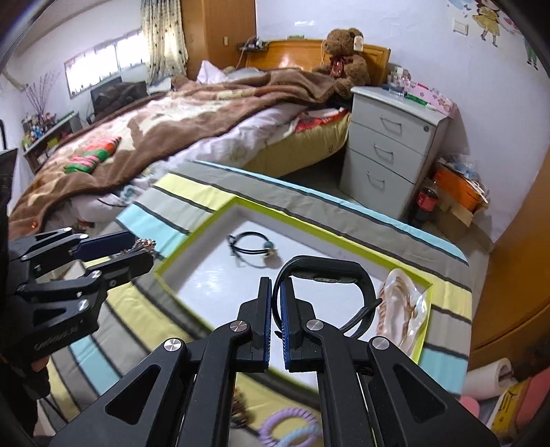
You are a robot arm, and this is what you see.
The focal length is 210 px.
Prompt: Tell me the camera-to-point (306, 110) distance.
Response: 843 millimetres.

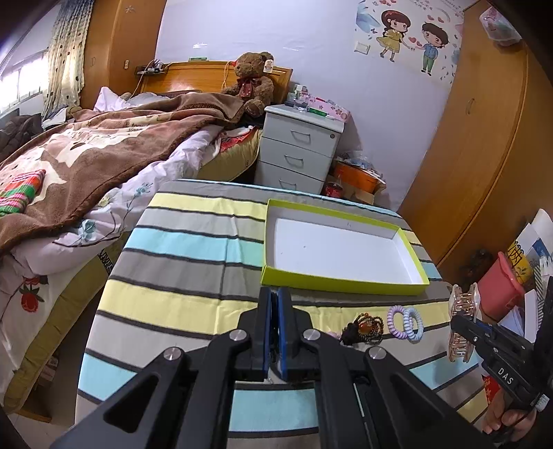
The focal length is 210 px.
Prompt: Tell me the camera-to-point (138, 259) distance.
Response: 247 millimetres.

